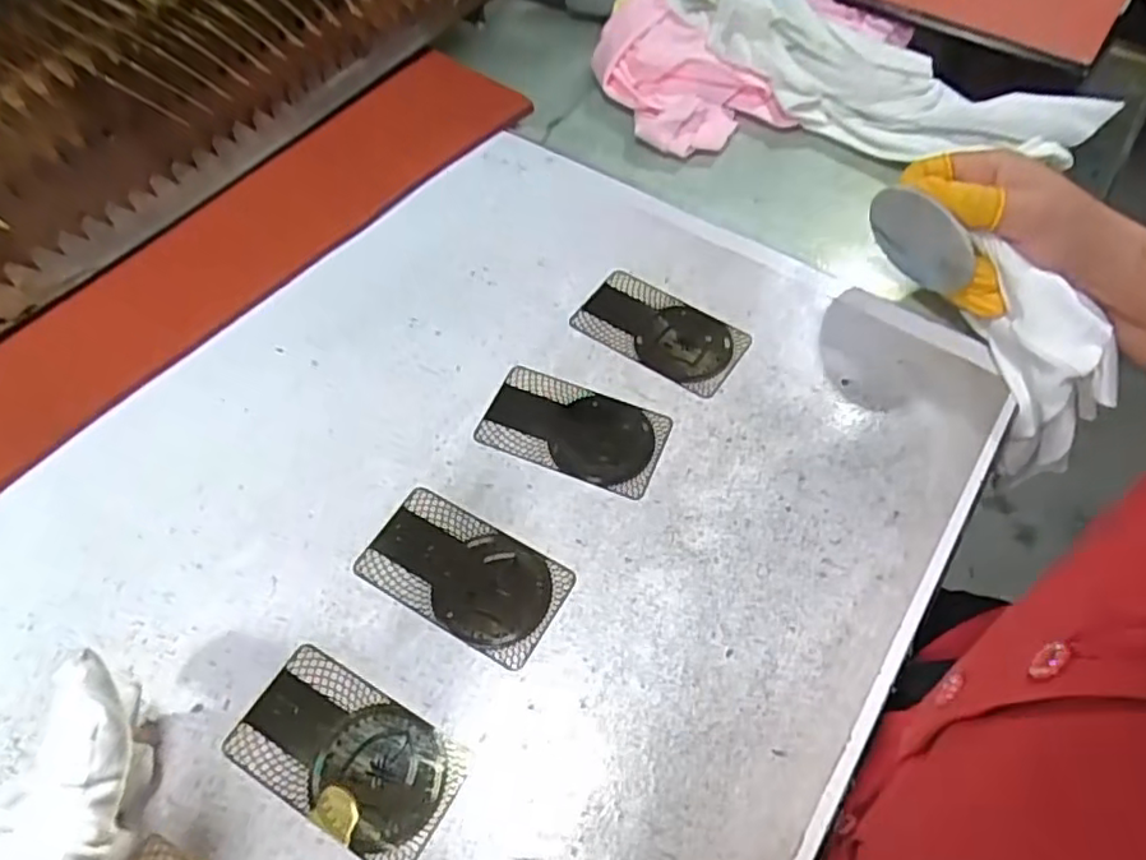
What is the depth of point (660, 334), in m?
0.391
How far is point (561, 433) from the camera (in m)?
0.364
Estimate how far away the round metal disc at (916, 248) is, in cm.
37.9
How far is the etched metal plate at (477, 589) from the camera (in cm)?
32.3
